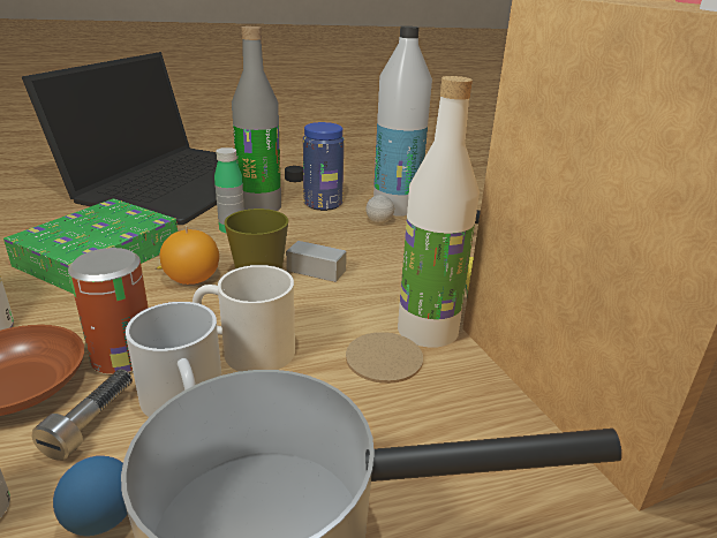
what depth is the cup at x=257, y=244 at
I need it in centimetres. 71.2 cm
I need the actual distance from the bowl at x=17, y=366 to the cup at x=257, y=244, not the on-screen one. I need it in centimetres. 29.1 cm
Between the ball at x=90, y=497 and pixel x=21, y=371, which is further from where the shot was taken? pixel x=21, y=371
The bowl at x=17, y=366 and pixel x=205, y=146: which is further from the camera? pixel x=205, y=146
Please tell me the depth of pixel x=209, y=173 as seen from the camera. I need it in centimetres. 111.6 cm
